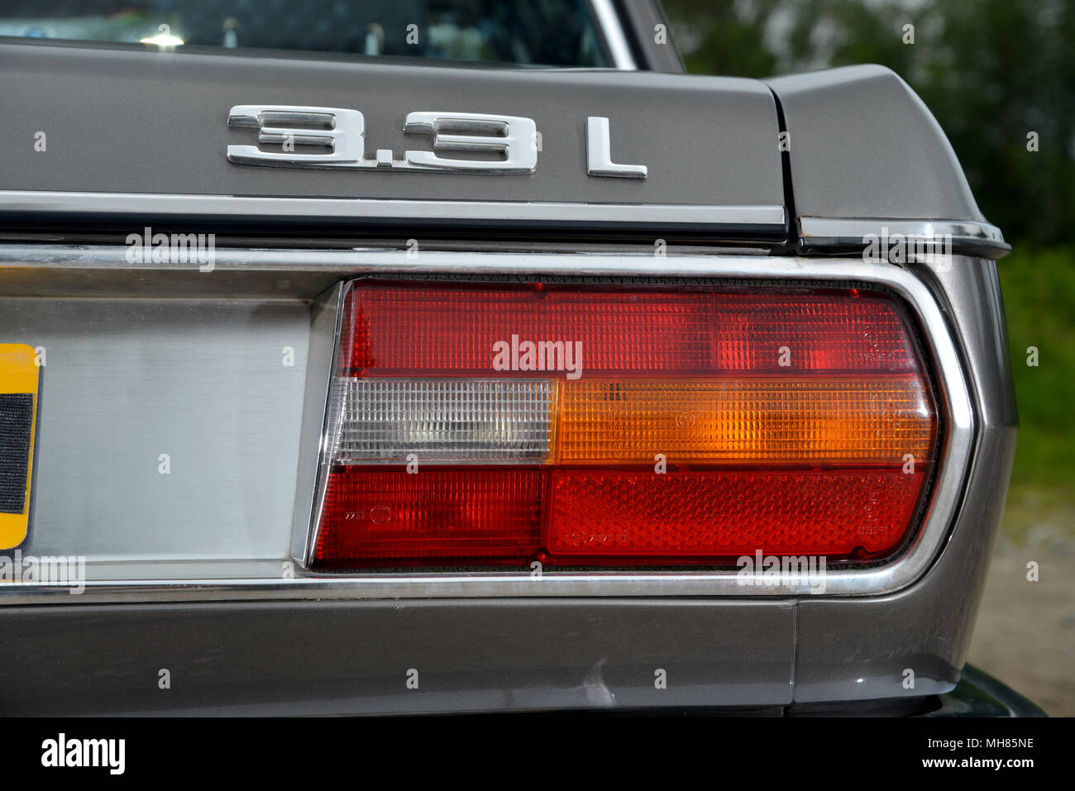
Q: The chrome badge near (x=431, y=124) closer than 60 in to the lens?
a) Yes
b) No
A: a
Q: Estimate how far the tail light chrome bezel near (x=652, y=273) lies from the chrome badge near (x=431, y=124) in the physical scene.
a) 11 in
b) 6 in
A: b
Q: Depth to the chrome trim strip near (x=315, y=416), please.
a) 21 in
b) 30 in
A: b
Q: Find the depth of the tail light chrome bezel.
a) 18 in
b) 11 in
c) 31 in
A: c
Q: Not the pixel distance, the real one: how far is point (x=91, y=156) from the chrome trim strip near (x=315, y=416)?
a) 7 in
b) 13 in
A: a
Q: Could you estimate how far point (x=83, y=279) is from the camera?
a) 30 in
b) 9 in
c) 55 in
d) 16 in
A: a
